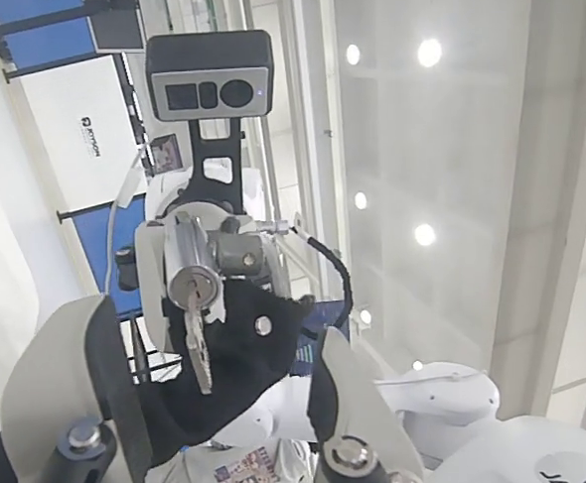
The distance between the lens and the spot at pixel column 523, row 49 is 4.404 meters.
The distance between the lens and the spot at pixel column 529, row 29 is 4.432 meters.
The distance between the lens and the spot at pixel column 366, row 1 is 5.402 meters.
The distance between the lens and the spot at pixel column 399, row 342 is 6.081 meters.
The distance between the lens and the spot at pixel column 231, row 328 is 0.184 meters.
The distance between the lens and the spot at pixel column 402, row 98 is 5.321 meters.
